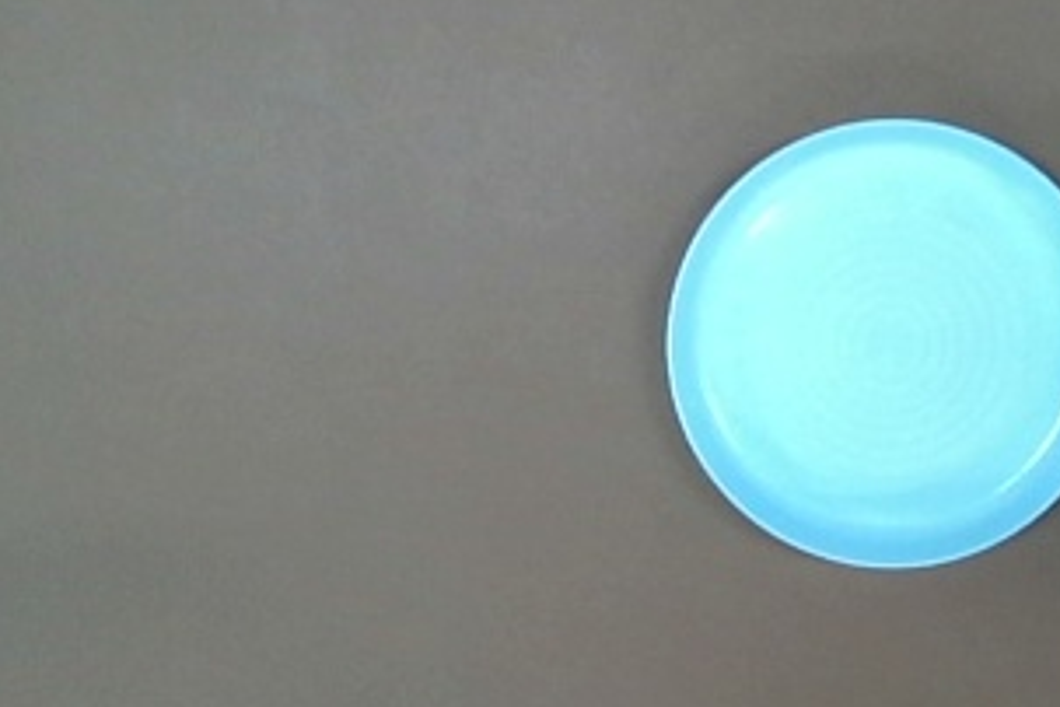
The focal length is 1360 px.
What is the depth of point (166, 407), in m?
0.615
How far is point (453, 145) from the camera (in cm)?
58.7
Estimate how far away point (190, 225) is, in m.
0.604
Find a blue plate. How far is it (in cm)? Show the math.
Location: (897, 302)
Edge pixels: (895, 120), (895, 565)
Size in the image = 565 - 120 = 445 px
Real size: about 18.5 cm
Depth = focal length * real size / size in the image = 1360 * 18.5 / 445 = 56.5 cm
